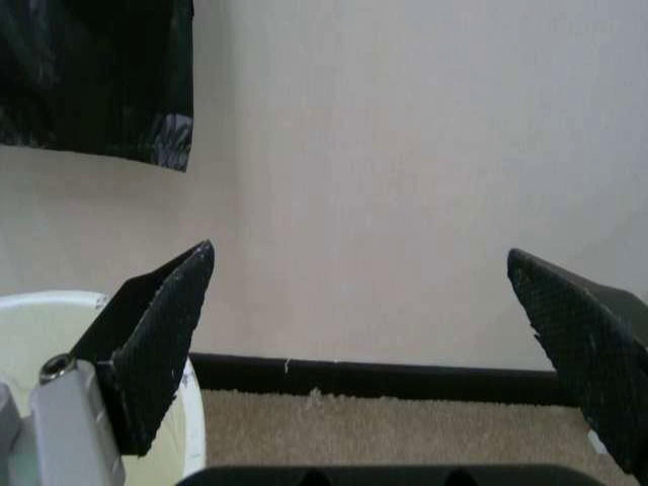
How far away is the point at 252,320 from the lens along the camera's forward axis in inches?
19.56

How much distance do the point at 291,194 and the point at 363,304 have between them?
0.164 meters

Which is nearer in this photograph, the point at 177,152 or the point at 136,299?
the point at 136,299

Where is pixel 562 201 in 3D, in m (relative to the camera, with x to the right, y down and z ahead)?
(0.315, -0.041, 0.425)

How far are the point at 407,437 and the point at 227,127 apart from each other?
0.417 meters

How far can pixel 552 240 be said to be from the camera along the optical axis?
444 mm

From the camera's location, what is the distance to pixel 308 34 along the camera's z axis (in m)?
0.359

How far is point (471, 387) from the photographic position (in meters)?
0.523

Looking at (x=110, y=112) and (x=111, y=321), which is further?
(x=110, y=112)

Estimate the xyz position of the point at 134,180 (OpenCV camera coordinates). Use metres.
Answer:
(-0.239, -0.061, 0.418)

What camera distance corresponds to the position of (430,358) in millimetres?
521

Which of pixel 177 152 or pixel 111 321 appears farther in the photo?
pixel 177 152

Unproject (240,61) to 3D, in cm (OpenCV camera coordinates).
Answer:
(-9.0, -15.3, 36.6)

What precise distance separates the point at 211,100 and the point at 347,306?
0.276m

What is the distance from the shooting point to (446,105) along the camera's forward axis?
0.385 meters

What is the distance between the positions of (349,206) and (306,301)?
12.8 centimetres

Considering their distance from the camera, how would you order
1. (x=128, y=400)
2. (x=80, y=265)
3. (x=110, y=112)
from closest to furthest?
(x=128, y=400) < (x=110, y=112) < (x=80, y=265)

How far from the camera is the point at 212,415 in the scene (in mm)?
510

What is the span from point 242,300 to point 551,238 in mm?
436

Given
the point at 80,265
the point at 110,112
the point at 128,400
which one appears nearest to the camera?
the point at 128,400

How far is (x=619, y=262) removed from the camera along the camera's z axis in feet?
1.495

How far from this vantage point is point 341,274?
0.466 m

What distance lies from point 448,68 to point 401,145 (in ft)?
0.264
